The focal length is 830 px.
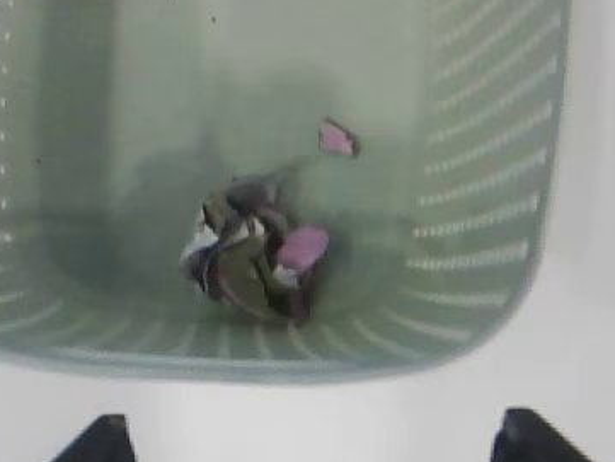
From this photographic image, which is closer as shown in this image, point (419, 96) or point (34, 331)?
point (34, 331)

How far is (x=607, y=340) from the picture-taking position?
273 millimetres

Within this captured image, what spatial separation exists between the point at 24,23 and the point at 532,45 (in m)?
0.155

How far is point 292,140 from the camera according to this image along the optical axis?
270 millimetres

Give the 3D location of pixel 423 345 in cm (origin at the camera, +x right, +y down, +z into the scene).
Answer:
(2.7, 2.7, 19.3)

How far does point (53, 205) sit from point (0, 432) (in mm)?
70

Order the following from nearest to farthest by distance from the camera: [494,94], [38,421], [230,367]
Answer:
[230,367] < [494,94] < [38,421]

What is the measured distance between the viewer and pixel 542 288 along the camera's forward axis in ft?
0.897

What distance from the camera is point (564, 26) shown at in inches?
7.45

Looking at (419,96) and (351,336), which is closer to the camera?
(351,336)

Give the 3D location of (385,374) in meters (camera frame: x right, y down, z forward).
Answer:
(0.016, 0.030, 0.173)

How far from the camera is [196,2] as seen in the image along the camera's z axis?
10.81 inches

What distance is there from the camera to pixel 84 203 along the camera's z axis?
261 mm

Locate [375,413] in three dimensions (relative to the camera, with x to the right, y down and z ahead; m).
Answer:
(0.022, 0.058, 0.263)

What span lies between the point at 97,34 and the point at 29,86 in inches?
1.06

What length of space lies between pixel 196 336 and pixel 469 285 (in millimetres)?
78

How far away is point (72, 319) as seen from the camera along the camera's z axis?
233 mm

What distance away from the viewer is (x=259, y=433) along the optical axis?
25.9 cm

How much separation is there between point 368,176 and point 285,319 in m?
0.055

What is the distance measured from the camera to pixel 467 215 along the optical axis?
0.748 ft

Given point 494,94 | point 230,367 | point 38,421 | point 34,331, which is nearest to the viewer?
point 230,367

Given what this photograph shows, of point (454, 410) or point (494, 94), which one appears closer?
point (494, 94)

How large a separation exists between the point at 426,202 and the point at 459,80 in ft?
0.124
